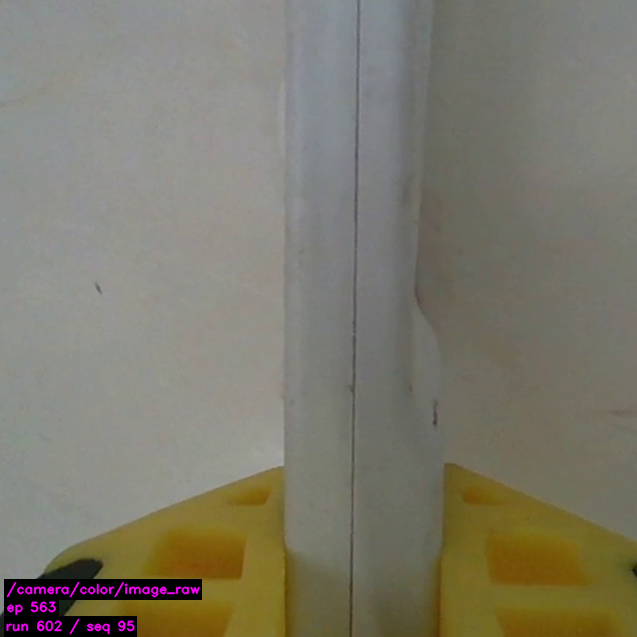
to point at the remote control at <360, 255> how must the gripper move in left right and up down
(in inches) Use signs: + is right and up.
(+0.0, +1.8)
